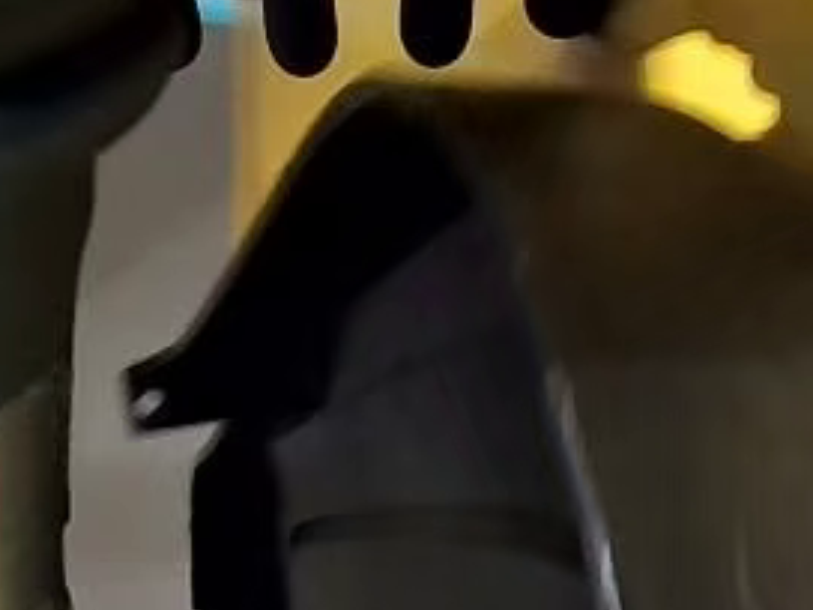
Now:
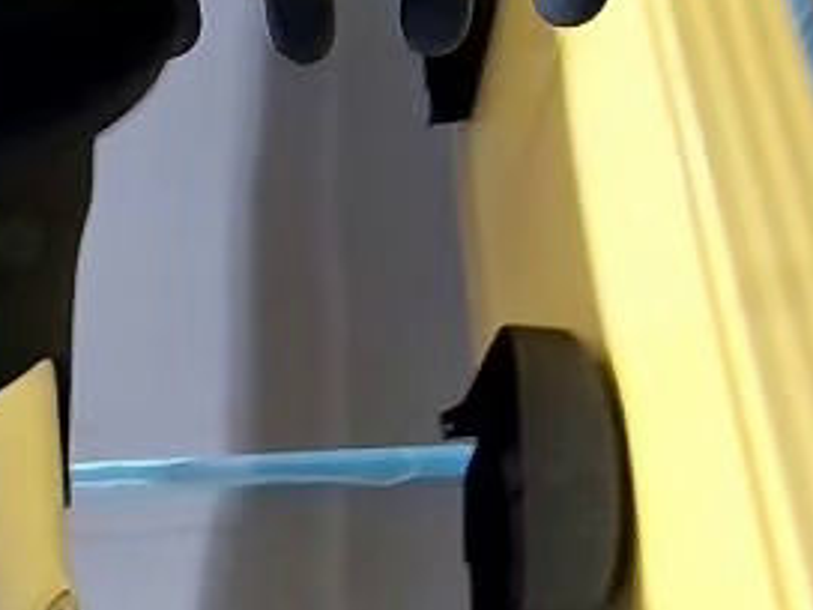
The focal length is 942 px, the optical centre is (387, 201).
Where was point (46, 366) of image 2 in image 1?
on the gripper
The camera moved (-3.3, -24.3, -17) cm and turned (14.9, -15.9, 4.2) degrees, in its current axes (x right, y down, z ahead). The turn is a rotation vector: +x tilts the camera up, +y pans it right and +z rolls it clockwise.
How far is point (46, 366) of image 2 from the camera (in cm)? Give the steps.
Match in image 1: it moves with the camera, so can't triangulate
Depth ≈ 7.4 cm
